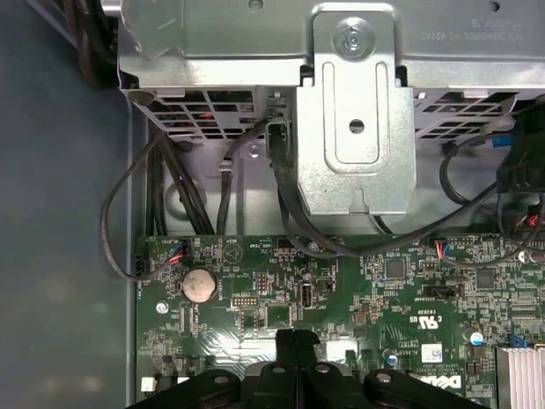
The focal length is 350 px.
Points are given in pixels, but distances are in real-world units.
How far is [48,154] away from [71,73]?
41 millimetres

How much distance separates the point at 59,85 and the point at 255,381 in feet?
0.454

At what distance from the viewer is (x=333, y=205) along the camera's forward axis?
0.140 m

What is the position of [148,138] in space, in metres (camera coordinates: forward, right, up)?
(0.227, -0.080, 0.042)

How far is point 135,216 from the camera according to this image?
0.220m

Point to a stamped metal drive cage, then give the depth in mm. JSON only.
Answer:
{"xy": [354, 111], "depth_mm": 142}

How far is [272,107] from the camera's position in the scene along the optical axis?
0.168m

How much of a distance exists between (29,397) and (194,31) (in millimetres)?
152

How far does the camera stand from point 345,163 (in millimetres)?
141

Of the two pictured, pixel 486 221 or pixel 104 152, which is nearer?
pixel 104 152

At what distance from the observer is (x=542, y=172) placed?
0.151 metres

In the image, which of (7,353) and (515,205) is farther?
(515,205)

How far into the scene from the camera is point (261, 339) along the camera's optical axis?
0.705 ft

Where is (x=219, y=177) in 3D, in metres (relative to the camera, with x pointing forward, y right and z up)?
(0.239, -0.036, 0.018)

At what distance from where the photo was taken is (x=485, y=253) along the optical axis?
0.221 meters

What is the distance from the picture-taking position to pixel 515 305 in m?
0.219

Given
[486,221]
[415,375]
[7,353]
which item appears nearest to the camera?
[7,353]
